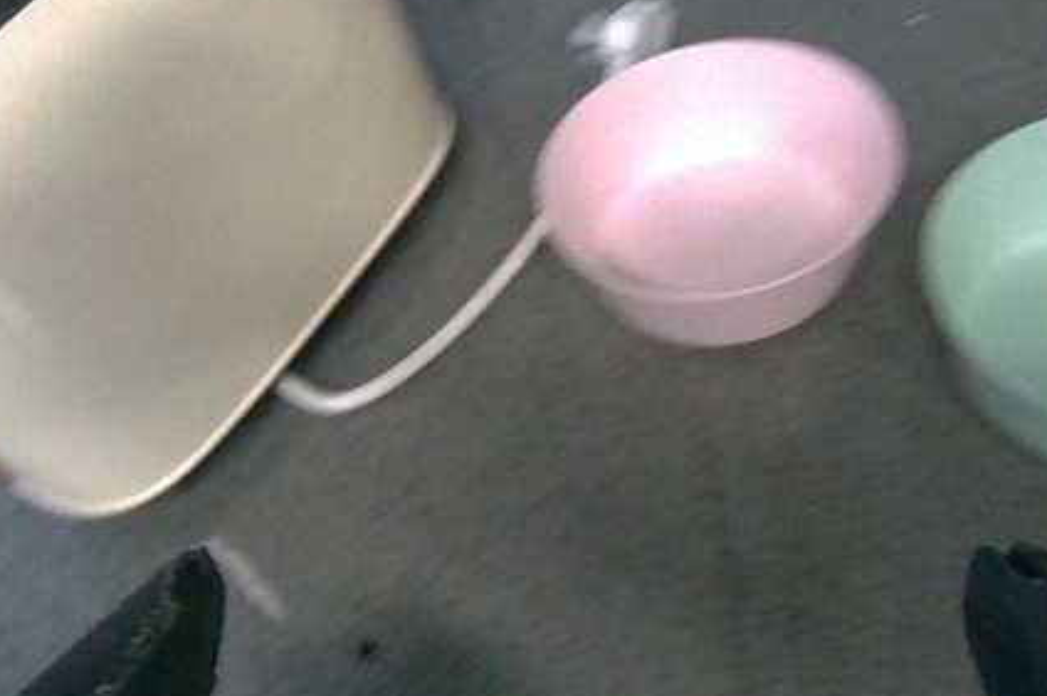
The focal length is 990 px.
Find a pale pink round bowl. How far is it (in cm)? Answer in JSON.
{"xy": [714, 188], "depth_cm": 37.1}
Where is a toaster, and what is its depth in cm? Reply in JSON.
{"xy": [77, 196], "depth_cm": 28.1}
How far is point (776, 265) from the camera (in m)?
0.347
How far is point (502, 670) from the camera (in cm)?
29.8
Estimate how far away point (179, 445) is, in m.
0.344
